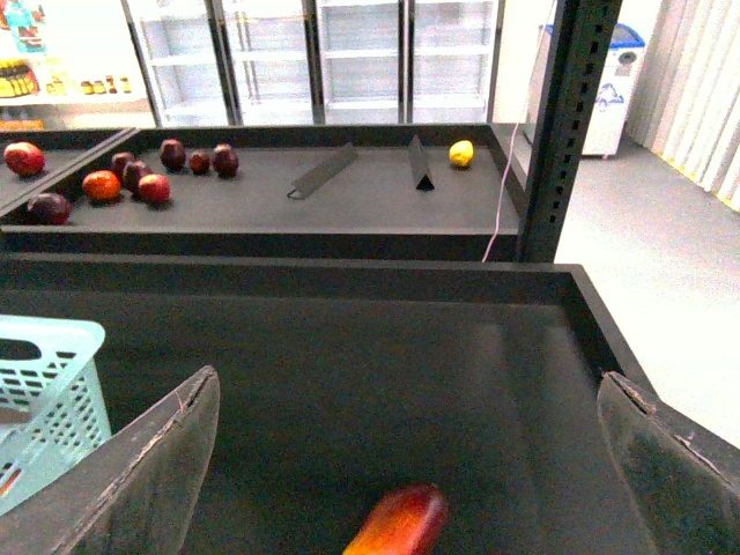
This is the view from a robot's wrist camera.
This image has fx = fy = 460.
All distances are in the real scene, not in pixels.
* **dist pixel [453, 531] to pixel [457, 470]:** 3 in
* **less depth (pixel [559, 112] vs pixel [182, 135]):** Pixel [559, 112]
* **pixel [456, 451] ↔ pixel [83, 495] distance:** 21 in
* **farther one between pixel [49, 178] and pixel [457, 470]:** Pixel [49, 178]
* **pixel [456, 451] minus pixel [453, 531] depth:** 3 in
* **spatial distance pixel [182, 135] to pixel [49, 178]:** 19 in
